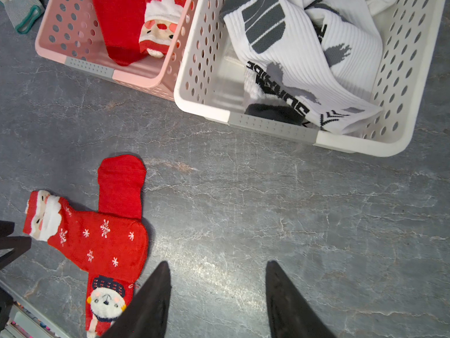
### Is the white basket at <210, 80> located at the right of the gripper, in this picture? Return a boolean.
false

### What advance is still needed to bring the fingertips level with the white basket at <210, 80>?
0.219 meters

